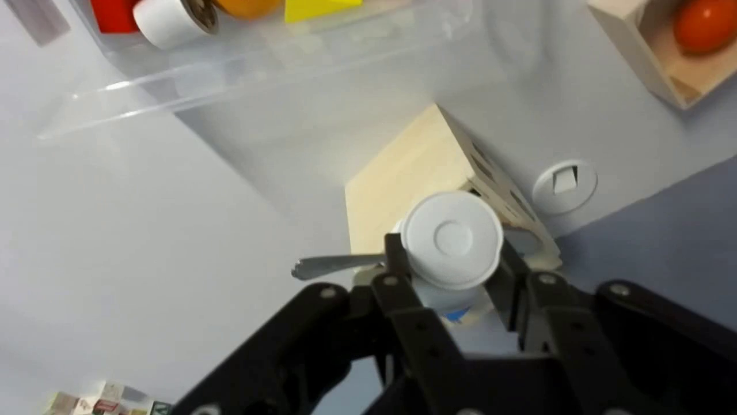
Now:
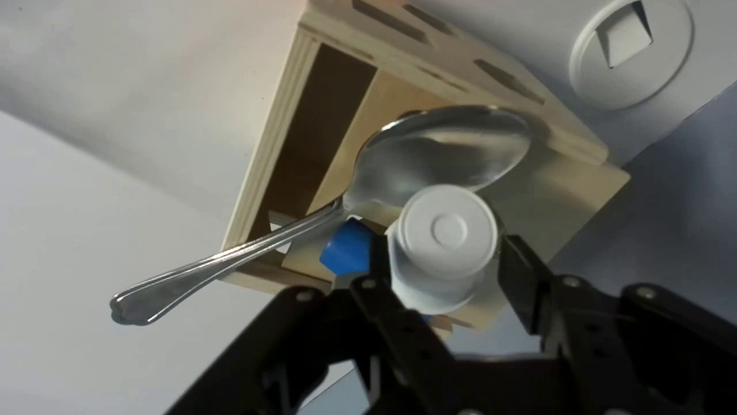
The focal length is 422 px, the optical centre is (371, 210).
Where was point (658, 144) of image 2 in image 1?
[564, 238]
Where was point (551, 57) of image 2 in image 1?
[526, 181]
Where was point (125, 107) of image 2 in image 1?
[271, 143]
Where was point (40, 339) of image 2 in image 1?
[88, 285]
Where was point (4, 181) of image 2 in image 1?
[151, 166]
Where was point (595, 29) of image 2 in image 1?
[552, 173]
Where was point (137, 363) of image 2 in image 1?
[158, 318]
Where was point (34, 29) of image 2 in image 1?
[243, 87]
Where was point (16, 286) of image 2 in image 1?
[100, 240]
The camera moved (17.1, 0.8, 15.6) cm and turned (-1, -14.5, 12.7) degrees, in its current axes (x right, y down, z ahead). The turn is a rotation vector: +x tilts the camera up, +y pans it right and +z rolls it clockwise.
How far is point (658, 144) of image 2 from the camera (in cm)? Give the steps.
In image 1: (564, 238)
Lens distortion: small
Without the rotation = (564, 238) rotated by (1, 14.5, -12.7) degrees = (714, 171)
Disparity in x = 714 - 658 = 56 px
Pixels from centre = 714 - 371 = 343 px
Depth = (focal length * move right - pixels from centre * move ahead) / disparity = (422 * 17.1 - 343 * 15.6) / 56 = (7216.2 - 5350.8) / 56 = 1865.4 / 56 = 33.3 cm
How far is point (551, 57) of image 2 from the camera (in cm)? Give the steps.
In image 1: (526, 181)
Lens distortion: small
Without the rotation = (526, 181) rotated by (1, 14.5, -12.7) degrees = (649, 118)
Disparity in x = 649 - 551 = 98 px
Pixels from centre = 649 - 371 = 278 px
Depth = (focal length * move right - pixels from centre * move ahead) / disparity = (422 * 17.1 - 278 * 15.6) / 98 = (7216.2 - 4336.8) / 98 = 2879.4 / 98 = 29.4 cm
